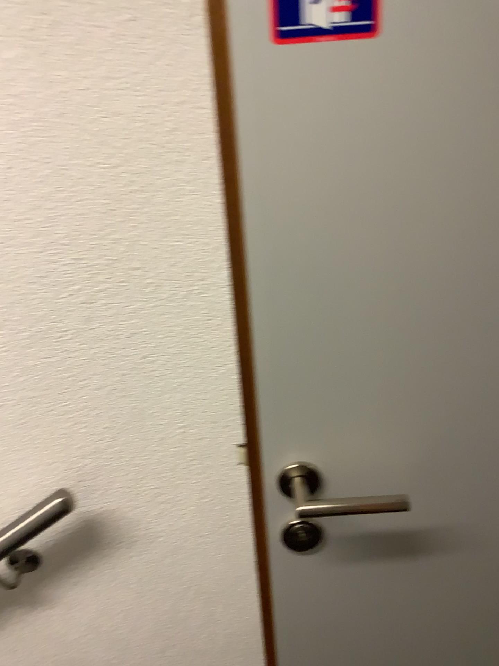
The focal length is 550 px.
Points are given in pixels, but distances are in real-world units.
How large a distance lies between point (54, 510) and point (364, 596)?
1.69 feet

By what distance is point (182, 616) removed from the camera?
1.13 meters

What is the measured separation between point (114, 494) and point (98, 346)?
0.98 ft

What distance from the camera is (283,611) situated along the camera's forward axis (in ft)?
2.51

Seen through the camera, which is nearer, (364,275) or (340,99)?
(340,99)

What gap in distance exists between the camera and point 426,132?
0.50m

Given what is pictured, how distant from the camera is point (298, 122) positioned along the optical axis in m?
0.50

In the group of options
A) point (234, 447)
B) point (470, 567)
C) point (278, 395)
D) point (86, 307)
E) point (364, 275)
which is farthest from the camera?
point (234, 447)

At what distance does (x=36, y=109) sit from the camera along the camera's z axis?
0.72 m

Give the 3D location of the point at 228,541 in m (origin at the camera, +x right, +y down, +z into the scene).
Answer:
(-0.04, 0.42, 1.08)

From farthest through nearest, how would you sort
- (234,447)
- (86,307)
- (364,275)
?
(234,447) > (86,307) > (364,275)

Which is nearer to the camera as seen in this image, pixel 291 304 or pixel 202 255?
pixel 291 304

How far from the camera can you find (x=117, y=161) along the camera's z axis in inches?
29.7

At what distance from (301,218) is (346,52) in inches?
5.8

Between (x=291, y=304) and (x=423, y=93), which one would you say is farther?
(x=291, y=304)

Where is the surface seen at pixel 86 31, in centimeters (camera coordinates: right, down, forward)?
(-20, -37, 69)

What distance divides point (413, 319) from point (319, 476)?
22 centimetres

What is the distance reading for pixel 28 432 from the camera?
3.02 feet

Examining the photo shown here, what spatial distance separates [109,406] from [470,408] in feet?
1.85

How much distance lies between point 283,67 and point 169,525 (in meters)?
0.83

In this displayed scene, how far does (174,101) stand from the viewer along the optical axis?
0.73 metres

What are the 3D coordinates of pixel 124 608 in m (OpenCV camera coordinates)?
(-0.25, 0.56, 1.10)

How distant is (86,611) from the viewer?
109cm
